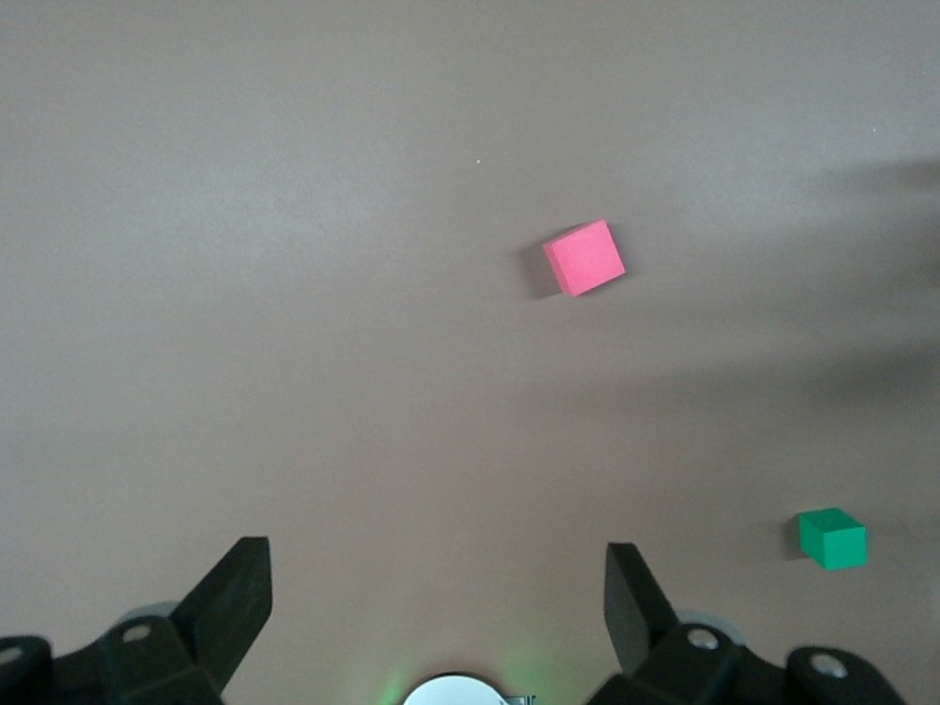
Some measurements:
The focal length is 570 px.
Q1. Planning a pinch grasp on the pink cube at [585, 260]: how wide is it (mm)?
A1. about 66 millimetres

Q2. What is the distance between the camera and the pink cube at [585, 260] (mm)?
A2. about 577 millimetres

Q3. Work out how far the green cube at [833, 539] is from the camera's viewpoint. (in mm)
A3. about 655 millimetres

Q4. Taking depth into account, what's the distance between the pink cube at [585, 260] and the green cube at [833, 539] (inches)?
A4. about 17.4 inches

